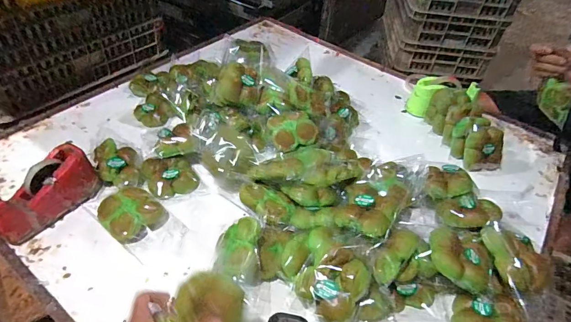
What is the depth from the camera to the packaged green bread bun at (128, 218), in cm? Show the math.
Edges: (105, 229), (155, 198)
Real span parallel to the image plane ≈ 12.1 cm
Apparent span = √((155 - 105)² + (229 - 198)²) = 59 px
Focal length ≈ 360 px
Distance from the camera = focal length × real span / apparent span = 360 × 12.1 / 59 = 73.8 cm
